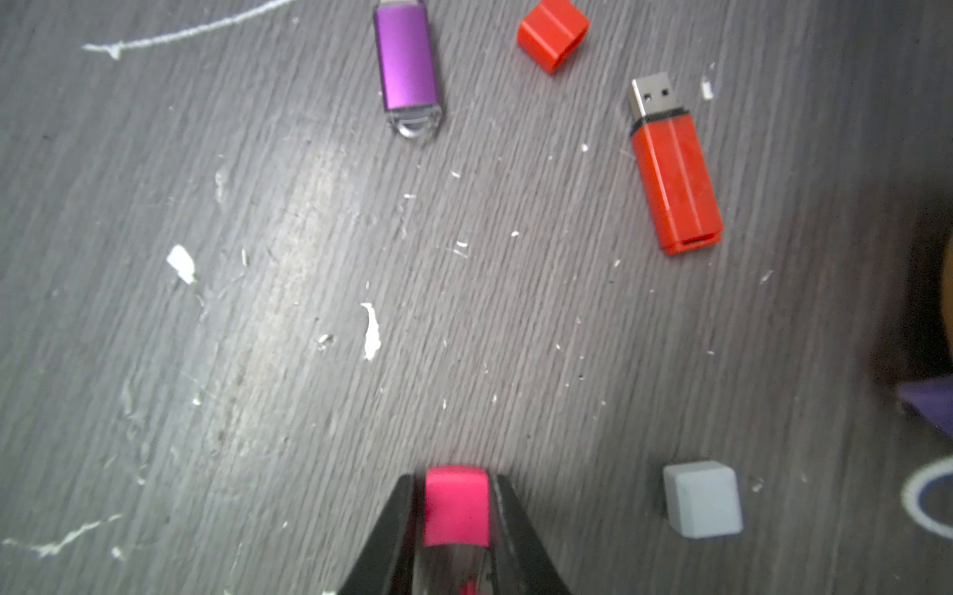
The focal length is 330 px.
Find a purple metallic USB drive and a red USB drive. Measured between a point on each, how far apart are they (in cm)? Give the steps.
Purple metallic USB drive: pixel (406, 68), depth ≈ 10.2 cm
Red USB drive: pixel (675, 180), depth ≈ 10.1 cm
Gap across the image ≈ 8.8 cm
Depth gap = 10.2 - 10.1 = 0.1 cm
Distance = sqrt(gap across the image^2 + depth gap^2) = sqrt(8.8^2 + 0.1^2) = 8.8 cm
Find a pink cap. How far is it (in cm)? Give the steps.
Pixel: (456, 515)
Opposite edges: (424, 505), (489, 507)
Span in pixels = sqrt((489 - 424)^2 + (507 - 505)^2) = 65 px
True span ≈ 1.7 cm
Distance = focal length * true span / span in pixels = 330 * 1.7 / 65 = 8.6 cm
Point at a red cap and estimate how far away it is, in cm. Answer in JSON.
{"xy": [553, 33], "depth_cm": 10.4}
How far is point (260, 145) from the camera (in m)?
0.105
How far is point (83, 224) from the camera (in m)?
0.101
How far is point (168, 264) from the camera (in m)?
0.101
